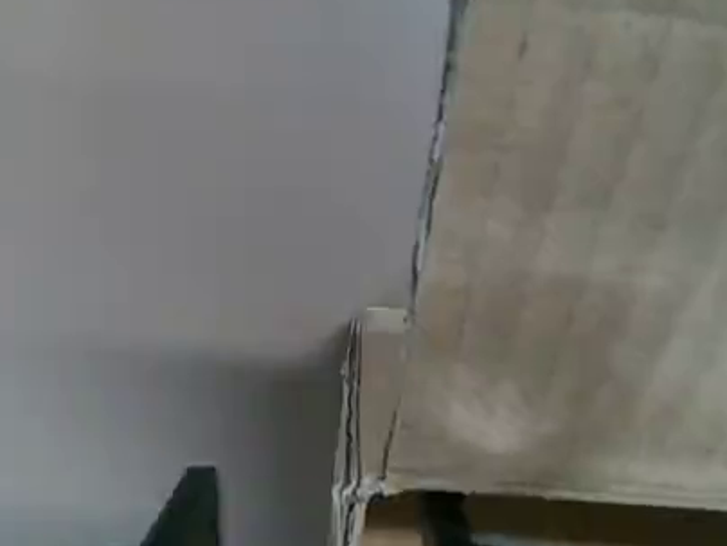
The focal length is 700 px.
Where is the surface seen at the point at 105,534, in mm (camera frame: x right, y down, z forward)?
(-125, 126, 340)

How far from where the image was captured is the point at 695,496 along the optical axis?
0.13 meters

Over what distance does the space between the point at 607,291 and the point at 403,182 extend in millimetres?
224

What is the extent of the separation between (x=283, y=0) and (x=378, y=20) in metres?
0.04

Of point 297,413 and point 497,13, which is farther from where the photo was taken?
point 297,413

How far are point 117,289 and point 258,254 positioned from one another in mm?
68

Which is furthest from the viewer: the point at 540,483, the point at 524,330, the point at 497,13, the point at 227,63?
the point at 227,63

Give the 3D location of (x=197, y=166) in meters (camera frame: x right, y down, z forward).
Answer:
(-0.077, -0.049, 0.321)

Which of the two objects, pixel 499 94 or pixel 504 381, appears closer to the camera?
pixel 499 94

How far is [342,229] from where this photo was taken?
32.4 cm

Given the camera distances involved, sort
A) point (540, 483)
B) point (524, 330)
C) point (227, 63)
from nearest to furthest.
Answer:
point (524, 330) < point (540, 483) < point (227, 63)

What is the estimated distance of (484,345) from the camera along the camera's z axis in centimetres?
11.0

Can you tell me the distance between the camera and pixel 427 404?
0.12 meters

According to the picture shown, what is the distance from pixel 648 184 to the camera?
9.2 centimetres

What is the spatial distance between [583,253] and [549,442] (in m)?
0.04

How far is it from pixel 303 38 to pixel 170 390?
176mm

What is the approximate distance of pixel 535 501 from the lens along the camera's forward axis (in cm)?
33.1

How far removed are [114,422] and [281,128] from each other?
0.16m

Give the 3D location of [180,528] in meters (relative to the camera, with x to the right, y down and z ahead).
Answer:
(-0.032, 0.044, 0.122)

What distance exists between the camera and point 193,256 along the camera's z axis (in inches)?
12.82

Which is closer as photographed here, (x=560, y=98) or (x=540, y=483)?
(x=560, y=98)

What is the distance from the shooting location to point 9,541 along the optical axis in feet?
1.12

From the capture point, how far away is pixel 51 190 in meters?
0.32
